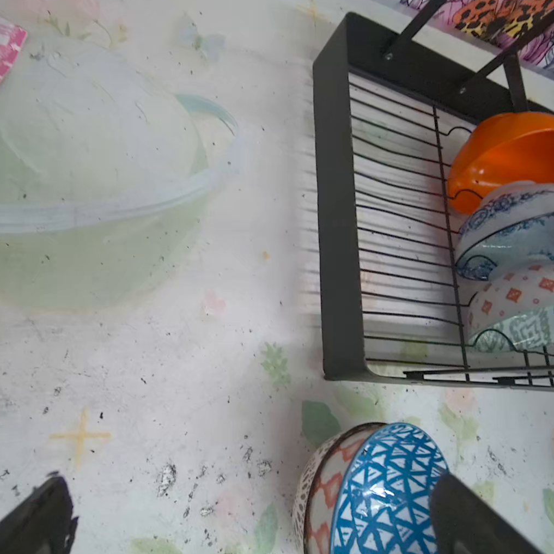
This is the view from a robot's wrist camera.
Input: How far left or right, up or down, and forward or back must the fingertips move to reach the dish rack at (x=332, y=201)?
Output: right 6.6 centimetres, then up 1.7 centimetres, then forward 22.3 centimetres
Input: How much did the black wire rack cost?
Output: The photo can't show what the rack cost.
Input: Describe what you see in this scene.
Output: A black wire rack holding several bowls stands on a worn, pale surface with a faded leaf and flower pattern. More patterned bowls, nested on their sides, lie near the dark gripper tips at the bottom, and a large translucent plastic container or lid is at the left. Part of a colorful animal-print item shows in the top right corner.
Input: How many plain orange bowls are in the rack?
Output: There is one plain orange bowl in the rack.
